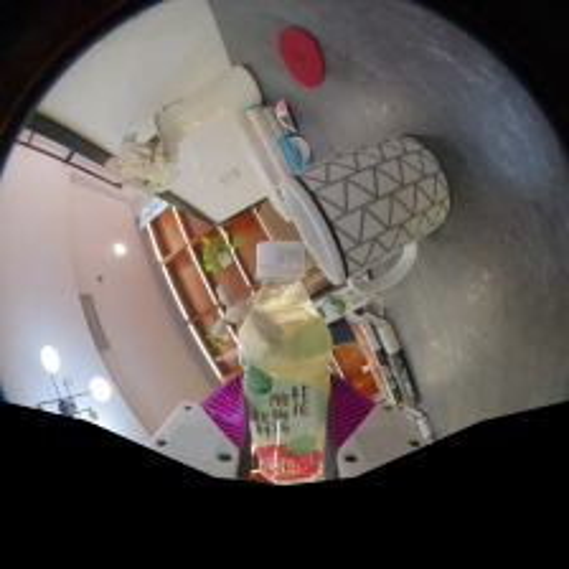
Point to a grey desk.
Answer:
(471, 102)

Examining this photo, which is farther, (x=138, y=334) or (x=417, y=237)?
(x=138, y=334)

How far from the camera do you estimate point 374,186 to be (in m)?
0.101

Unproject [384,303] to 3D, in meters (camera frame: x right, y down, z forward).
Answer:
(0.171, 0.035, 0.357)

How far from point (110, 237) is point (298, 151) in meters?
2.431

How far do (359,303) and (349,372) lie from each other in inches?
99.71

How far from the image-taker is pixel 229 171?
837 mm

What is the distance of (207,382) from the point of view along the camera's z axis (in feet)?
7.902

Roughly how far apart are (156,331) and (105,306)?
0.680 metres

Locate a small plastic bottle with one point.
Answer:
[280,356]

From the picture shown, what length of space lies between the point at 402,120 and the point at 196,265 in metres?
2.568

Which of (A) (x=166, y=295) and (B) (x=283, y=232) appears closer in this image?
(B) (x=283, y=232)

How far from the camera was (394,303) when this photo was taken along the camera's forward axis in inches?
12.14

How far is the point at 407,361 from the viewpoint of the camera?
356 mm

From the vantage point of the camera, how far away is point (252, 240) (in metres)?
2.493

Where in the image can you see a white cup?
(382, 196)

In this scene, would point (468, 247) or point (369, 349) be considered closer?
point (468, 247)

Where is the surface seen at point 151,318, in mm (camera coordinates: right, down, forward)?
(-1435, 378, 2029)

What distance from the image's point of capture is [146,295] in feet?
6.907

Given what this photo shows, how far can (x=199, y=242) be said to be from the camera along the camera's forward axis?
2460 mm
